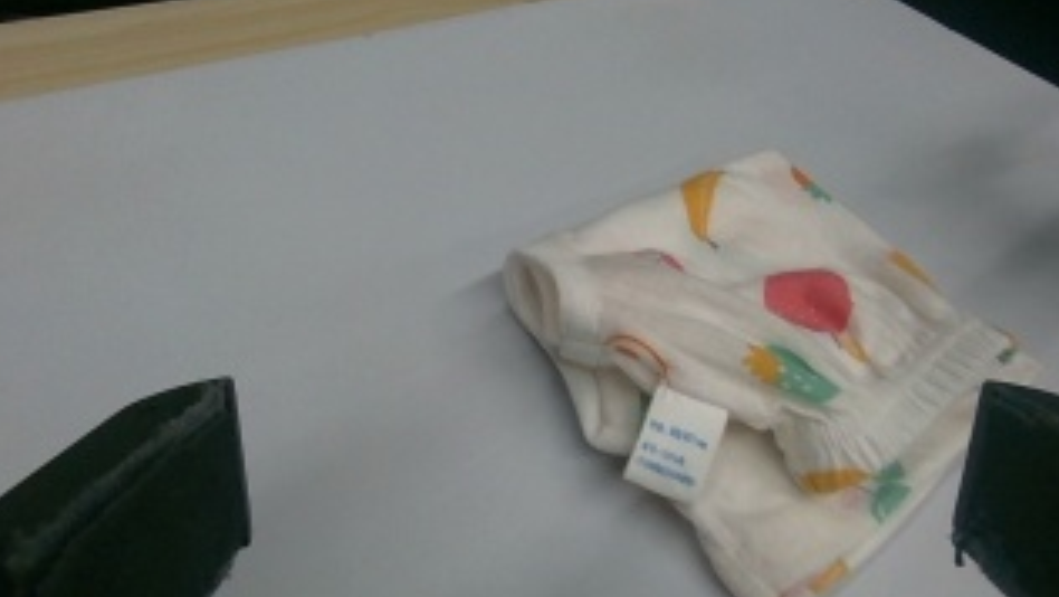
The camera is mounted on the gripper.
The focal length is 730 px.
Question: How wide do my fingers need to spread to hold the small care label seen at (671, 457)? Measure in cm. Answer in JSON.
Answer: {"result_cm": 2}

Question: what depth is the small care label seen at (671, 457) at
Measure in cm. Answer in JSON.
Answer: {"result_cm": 19}

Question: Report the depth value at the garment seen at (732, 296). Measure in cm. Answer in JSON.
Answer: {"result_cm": 21}

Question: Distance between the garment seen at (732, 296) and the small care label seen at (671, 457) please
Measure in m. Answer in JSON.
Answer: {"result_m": 0.05}

